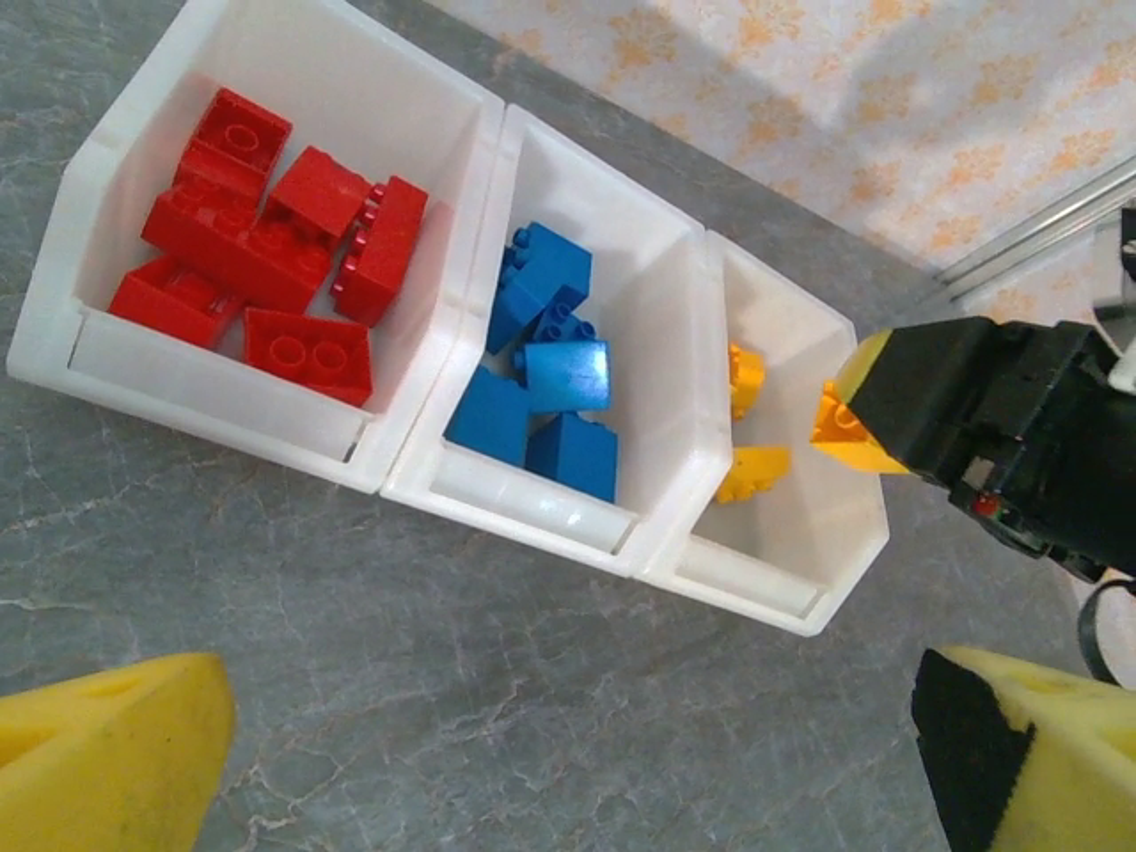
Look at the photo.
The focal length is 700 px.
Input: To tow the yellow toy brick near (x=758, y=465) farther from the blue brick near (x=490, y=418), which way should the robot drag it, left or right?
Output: Right.
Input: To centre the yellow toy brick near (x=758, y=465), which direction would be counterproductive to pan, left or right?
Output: Left.
